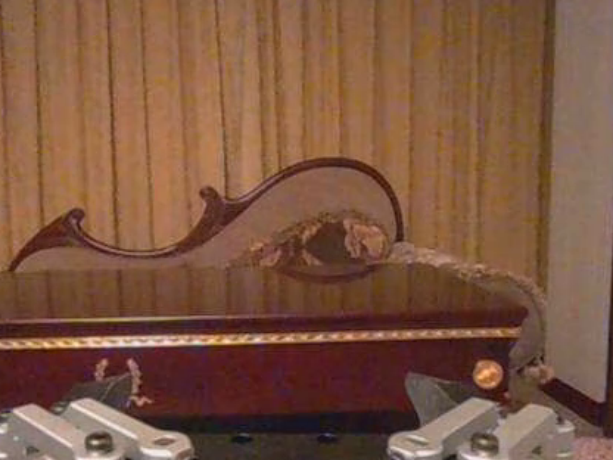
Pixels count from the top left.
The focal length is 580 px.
**Question:** What's the camera's distance to point (497, 220) (meters)? Reply in plain English.
**Answer:** About 3.14 m.

**Question:** What's the camera's distance to point (25, 395) (meters)? Reply in plain English.
**Answer:** About 0.79 m.

**Question:** What's the camera's distance to point (9, 77) (meters)? Reply in plain English.
**Answer:** About 2.73 m.

